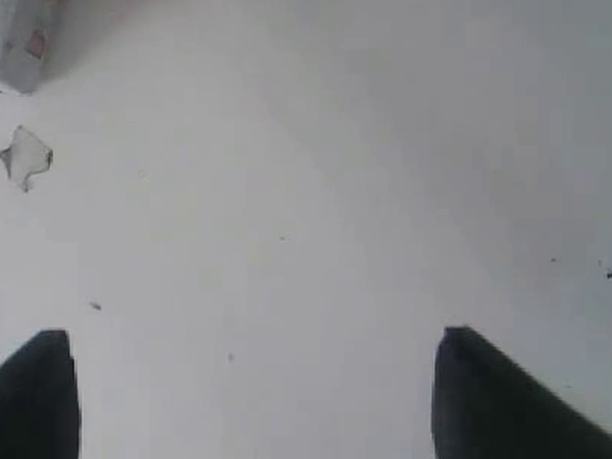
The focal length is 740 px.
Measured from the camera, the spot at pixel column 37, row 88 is 31.0 centimetres away.
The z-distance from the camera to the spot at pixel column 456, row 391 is 11.0 centimetres.
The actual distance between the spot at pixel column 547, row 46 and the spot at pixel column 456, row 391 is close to 24.7 centimetres.
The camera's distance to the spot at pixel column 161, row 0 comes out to 31.3 centimetres.
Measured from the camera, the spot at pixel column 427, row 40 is 31.9 centimetres away.
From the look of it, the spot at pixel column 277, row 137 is 31.5 centimetres from the camera.
